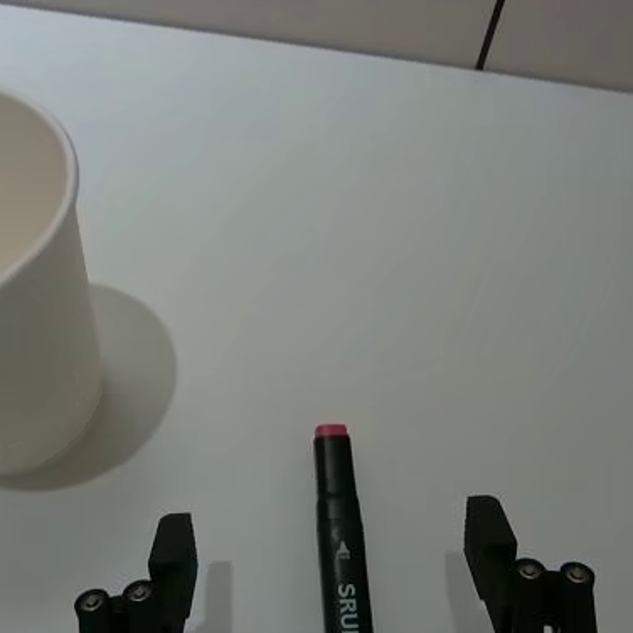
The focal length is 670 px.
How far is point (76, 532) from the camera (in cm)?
24.4
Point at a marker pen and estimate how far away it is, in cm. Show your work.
Pixel: (339, 509)
Edges: (319, 545), (364, 542)
Size in pixels = √((364 − 319)² + (545 − 542)²) = 45 px
Actual size ≈ 1.5 cm
Depth = focal length × actual size / size in pixels = 670 × 1.5 / 45 = 22.3 cm
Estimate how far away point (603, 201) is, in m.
0.316
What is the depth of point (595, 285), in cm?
29.6
